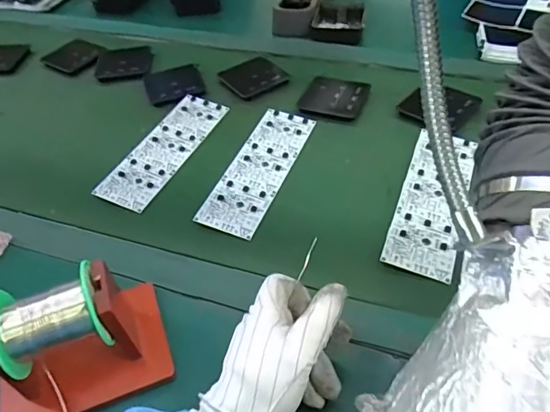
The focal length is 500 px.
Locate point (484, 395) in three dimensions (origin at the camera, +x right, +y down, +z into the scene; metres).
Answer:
(0.093, 0.084, 0.220)

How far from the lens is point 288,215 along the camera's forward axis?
1.774 ft

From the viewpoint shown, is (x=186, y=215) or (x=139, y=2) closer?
(x=186, y=215)

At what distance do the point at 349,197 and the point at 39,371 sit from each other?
348 mm

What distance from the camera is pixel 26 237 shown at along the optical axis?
1.756 feet

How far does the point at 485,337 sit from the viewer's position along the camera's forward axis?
0.239 m

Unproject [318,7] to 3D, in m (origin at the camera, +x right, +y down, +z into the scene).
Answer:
(0.071, -0.324, 0.811)

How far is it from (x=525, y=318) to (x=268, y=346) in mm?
166

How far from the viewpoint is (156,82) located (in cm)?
73.0

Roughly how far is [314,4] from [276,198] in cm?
42.0

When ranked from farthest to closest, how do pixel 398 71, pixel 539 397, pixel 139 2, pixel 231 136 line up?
pixel 139 2, pixel 398 71, pixel 231 136, pixel 539 397

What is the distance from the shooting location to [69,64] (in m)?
0.801

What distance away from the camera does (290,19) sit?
31.61 inches

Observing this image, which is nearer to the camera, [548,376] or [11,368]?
[548,376]

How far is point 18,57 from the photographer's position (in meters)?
0.829

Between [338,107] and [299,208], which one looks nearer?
[299,208]

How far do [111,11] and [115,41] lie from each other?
166 millimetres

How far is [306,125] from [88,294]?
0.369m

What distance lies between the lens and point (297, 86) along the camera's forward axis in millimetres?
697

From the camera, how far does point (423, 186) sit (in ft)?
1.779

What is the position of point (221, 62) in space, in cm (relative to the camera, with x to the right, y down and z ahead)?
(-8.1, -21.9, 75.6)

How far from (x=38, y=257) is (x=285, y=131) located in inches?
12.60

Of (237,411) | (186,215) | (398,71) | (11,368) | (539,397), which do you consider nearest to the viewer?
(539,397)
